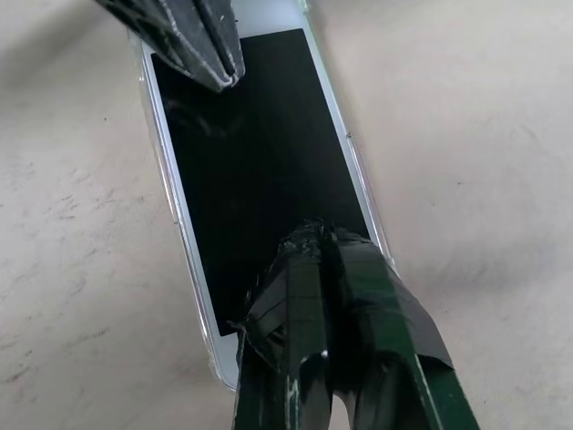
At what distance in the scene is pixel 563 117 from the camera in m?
0.115

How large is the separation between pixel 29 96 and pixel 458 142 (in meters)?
0.139

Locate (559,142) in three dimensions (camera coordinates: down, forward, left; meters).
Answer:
(-0.023, 0.114, -0.087)

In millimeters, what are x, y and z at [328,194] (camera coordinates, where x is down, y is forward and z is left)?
(-6, 110, -13)

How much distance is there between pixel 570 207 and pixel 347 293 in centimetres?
9.2

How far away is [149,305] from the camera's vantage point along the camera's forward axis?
10.6 centimetres

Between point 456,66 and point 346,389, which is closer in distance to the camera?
point 346,389

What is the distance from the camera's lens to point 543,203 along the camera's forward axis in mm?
111

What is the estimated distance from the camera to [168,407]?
102 mm

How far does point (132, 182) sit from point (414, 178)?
88 mm

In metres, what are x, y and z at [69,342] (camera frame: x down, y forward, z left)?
(0.038, 0.104, 0.064)

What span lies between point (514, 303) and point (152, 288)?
108 millimetres

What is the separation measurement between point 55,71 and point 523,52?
0.506 feet

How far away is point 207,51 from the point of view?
85 millimetres

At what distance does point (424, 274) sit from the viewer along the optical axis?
10.9 cm

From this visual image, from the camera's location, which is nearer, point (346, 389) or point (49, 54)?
point (346, 389)

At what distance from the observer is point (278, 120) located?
11.2 centimetres

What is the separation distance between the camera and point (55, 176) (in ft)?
0.365

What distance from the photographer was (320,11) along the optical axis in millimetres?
119

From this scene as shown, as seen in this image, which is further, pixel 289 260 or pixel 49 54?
pixel 49 54

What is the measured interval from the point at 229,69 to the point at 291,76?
1.25 inches
